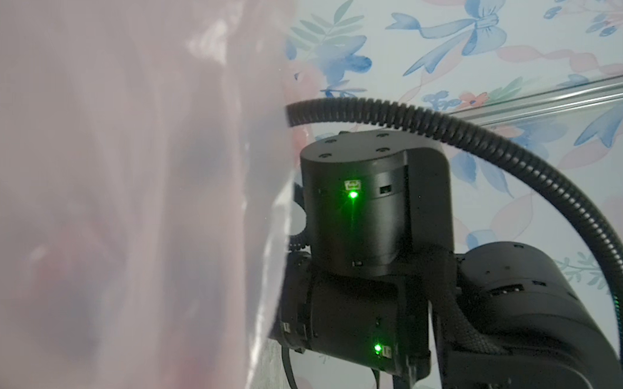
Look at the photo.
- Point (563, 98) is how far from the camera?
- 0.889 m.
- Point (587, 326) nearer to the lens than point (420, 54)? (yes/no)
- Yes.
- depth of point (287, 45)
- 0.686 m.
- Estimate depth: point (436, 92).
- 0.861 m.
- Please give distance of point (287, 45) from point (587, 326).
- 0.578 m.
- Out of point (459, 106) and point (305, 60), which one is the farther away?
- Point (459, 106).
